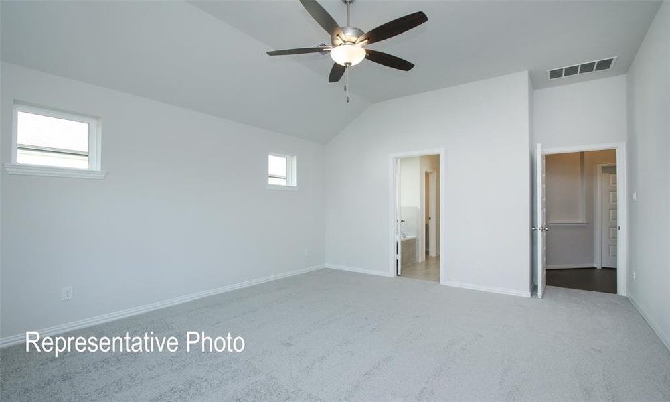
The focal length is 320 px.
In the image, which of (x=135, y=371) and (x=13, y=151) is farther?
(x=13, y=151)

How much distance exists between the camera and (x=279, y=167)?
5656mm

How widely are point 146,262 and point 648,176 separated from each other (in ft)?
18.0

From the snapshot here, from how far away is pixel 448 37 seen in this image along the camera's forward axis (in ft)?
11.1

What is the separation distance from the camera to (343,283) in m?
4.98

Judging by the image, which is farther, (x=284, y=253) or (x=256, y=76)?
(x=284, y=253)

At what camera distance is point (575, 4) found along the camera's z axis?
2846 mm

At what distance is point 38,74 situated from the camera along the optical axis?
9.68 feet

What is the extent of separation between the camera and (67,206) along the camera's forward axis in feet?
10.2

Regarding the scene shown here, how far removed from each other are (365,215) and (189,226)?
9.67 ft

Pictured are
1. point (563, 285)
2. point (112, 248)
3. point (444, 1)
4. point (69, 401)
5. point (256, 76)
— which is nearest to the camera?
point (69, 401)

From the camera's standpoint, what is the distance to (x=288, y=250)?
18.3ft

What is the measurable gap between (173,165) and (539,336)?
436 centimetres

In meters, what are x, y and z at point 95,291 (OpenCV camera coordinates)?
(-2.46, 0.93, 3.29)

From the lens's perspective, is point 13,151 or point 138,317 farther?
point 138,317

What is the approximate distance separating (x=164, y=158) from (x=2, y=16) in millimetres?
1756

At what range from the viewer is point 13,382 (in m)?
2.20

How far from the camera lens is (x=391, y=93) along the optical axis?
516 centimetres

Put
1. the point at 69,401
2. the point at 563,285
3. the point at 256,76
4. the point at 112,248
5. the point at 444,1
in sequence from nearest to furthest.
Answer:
the point at 69,401
the point at 444,1
the point at 112,248
the point at 256,76
the point at 563,285

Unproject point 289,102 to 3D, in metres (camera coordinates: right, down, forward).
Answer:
(-0.68, -1.47, 4.80)

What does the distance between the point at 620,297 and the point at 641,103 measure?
2410 millimetres

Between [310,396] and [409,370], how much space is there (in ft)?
2.51

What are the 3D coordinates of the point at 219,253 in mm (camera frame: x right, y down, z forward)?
(-1622, 736, 4484)
